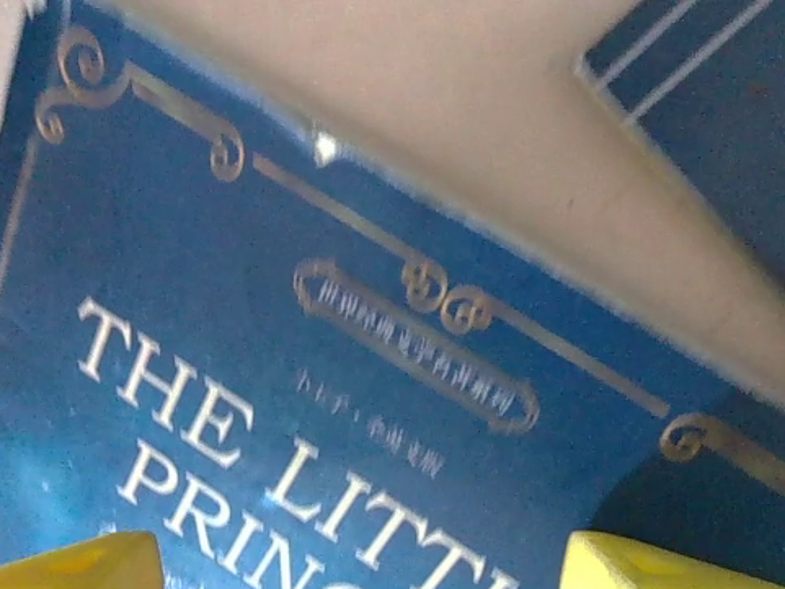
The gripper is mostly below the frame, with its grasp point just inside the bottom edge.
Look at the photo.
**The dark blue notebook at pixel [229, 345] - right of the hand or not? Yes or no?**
No.

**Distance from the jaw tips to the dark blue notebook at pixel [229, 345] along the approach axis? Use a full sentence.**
The remaining forward travel before the fingers are even with the dark blue notebook at pixel [229, 345] is 2.0 cm.

